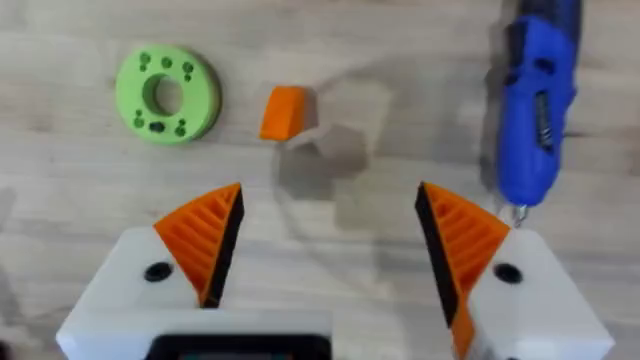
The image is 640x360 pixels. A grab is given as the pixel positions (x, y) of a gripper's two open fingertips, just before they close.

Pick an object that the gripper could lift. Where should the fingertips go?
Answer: [[255, 110], [310, 113]]

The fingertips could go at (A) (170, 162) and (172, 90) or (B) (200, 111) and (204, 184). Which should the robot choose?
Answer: A

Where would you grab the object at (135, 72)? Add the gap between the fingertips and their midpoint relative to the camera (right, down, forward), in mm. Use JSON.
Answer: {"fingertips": [[172, 100], [174, 152]], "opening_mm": 49, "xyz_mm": [-141, -45, 343]}

